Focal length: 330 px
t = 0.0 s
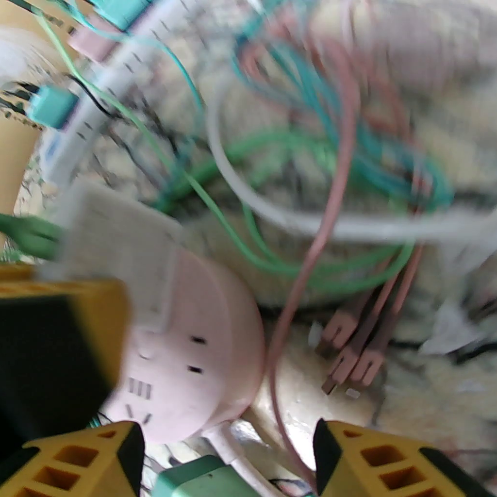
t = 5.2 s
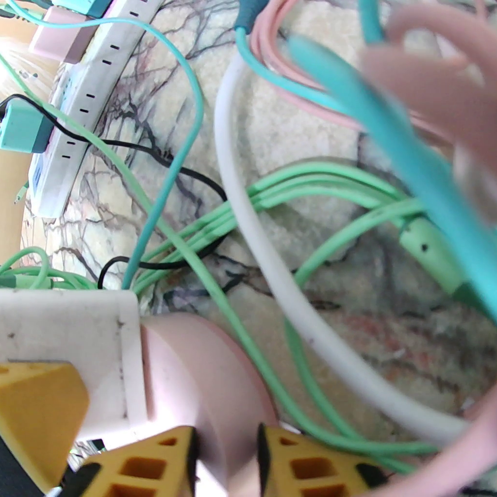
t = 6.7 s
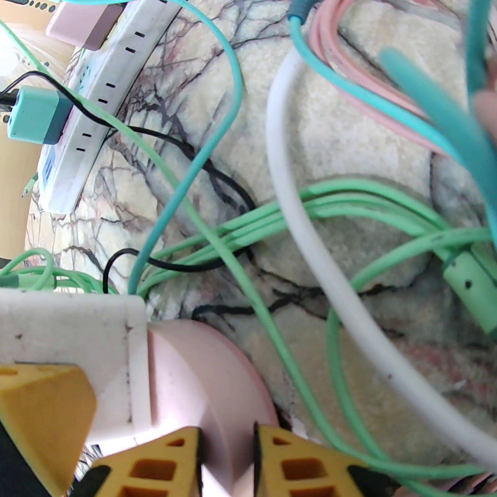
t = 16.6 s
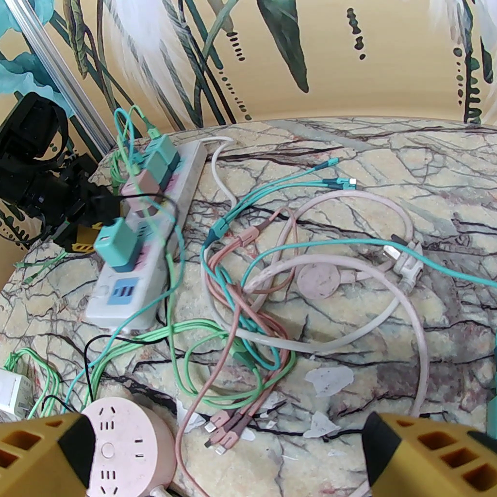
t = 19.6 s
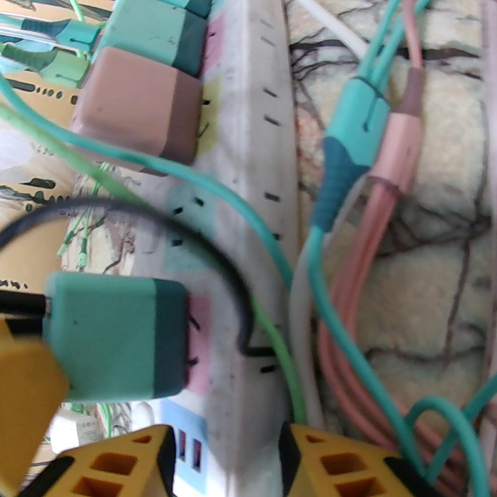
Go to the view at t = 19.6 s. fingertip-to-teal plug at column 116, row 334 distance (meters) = 0.043
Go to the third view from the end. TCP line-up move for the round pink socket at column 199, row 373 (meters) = left by 0.012 and up by 0.007
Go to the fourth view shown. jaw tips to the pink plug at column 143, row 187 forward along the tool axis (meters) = 0.335
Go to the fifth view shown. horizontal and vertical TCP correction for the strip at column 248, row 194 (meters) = right by 0.003 and up by 0.055
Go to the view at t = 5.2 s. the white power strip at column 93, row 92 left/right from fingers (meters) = left by 0.106
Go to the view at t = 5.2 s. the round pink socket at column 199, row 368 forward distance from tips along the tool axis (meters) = 0.012
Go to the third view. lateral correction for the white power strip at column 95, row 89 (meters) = left by 0.095
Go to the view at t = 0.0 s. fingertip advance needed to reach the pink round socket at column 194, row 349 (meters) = 0.040
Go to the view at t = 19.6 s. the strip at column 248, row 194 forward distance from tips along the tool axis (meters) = 0.038
